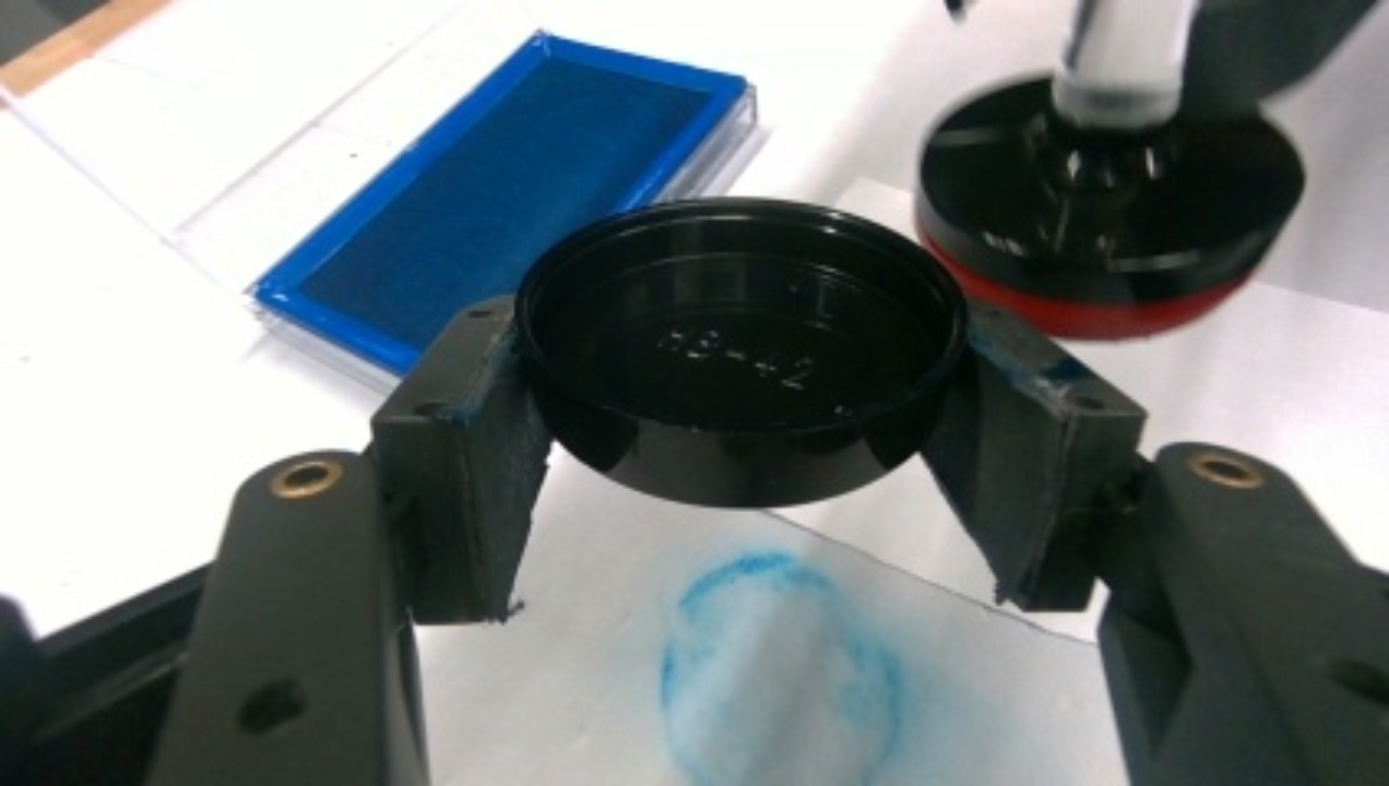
Q1. At what distance from the camera does the red underside appear? Roughly is fine.
A1. That's 4 inches.

Q2. What is the depth value of the round black cap? Roughly is fine.
A2. 4 inches or so.

Q3. Can you estimate how wide the round black cap actually is? Roughly is fine.
A3. I'd say 2 inches.

